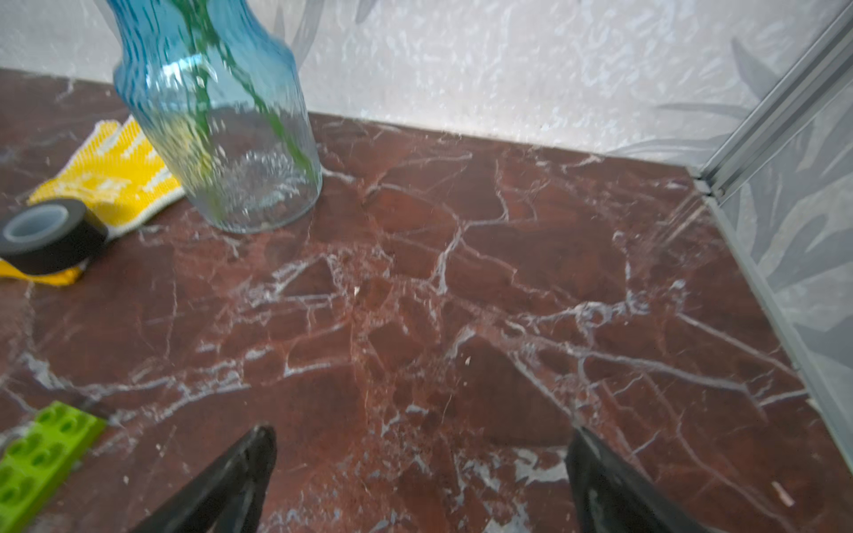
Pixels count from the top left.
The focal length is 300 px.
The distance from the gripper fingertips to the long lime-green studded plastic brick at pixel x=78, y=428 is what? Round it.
around 22 centimeters
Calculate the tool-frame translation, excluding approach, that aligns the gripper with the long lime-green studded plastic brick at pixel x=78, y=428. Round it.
20 centimeters to the left, 7 centimeters down
